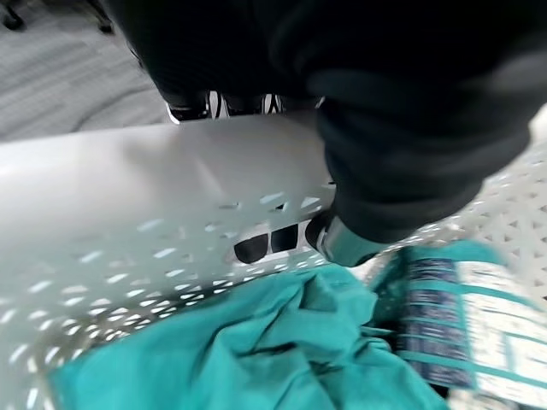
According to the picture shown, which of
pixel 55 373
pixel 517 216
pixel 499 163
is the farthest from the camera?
pixel 517 216

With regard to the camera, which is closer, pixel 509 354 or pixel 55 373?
pixel 55 373

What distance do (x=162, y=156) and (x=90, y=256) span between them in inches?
1.33

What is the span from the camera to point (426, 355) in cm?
14.5

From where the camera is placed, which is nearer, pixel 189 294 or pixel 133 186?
pixel 133 186

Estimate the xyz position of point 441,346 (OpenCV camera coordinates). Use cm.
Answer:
(8.9, 6.9, 14.6)

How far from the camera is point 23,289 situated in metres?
0.072

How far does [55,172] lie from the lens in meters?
0.060

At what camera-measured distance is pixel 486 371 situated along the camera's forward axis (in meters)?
0.150

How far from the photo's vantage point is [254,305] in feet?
0.493

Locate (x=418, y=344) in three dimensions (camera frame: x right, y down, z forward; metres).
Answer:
(0.078, 0.069, 0.150)

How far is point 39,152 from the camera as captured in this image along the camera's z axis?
60 millimetres

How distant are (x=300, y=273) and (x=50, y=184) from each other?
13.3 cm

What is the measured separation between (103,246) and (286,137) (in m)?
0.058

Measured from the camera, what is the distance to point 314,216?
3.88 inches

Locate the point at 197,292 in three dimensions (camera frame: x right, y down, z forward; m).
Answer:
(-0.039, 0.035, 0.128)

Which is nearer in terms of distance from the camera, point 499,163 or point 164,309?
point 499,163

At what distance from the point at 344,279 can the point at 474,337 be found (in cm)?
8.1

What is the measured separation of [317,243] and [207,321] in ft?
0.252

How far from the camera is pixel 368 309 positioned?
0.175m

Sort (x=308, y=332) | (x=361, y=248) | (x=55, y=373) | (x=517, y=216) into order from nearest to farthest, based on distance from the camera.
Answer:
(x=361, y=248) → (x=55, y=373) → (x=308, y=332) → (x=517, y=216)

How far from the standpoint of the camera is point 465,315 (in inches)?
6.30

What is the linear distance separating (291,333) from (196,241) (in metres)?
0.090
